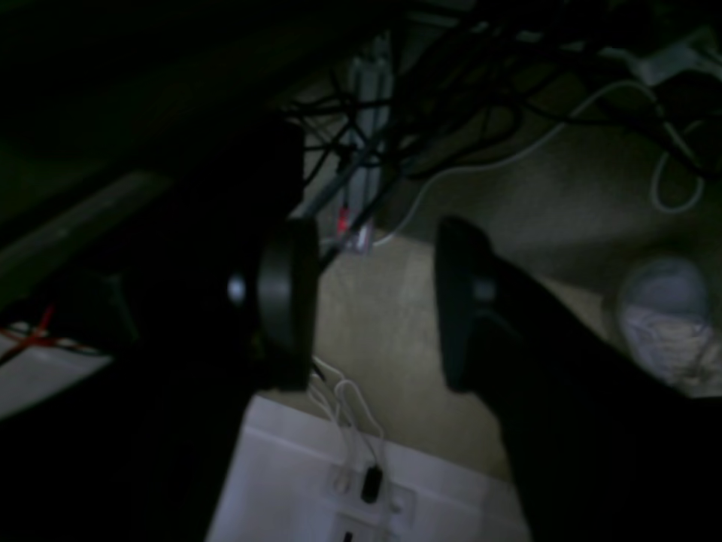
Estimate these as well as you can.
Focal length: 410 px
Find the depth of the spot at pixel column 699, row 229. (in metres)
About 0.539m.
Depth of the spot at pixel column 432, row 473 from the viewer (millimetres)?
About 834mm.
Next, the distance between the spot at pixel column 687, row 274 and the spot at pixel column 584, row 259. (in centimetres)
About 12.6cm.
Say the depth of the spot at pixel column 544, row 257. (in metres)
About 0.609m.
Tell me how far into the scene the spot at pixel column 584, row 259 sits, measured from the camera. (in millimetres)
About 596mm.
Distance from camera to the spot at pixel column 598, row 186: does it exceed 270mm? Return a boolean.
True
